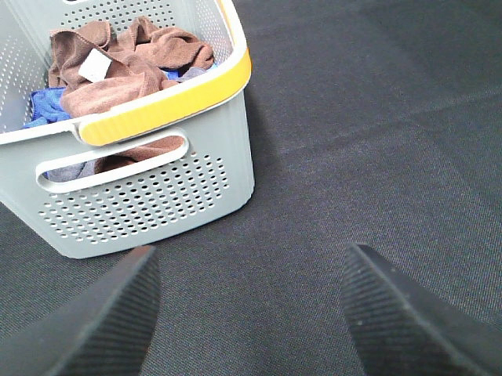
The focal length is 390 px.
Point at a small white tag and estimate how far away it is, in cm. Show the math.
Position in the image: (95, 65)
Endpoints: (87, 80), (103, 53)
Apparent span = √((103 - 87)² + (80 - 53)²) = 31 px
Real span ≈ 3.5 cm
Depth = focal length × real span / apparent span = 390 × 3.5 / 31 = 44.0 cm
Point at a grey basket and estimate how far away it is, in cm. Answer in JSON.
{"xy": [157, 196], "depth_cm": 36.2}
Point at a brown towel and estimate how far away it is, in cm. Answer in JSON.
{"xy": [137, 70], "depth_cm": 48.3}
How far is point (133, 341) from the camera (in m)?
0.098
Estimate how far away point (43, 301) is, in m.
0.397
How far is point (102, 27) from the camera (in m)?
0.563
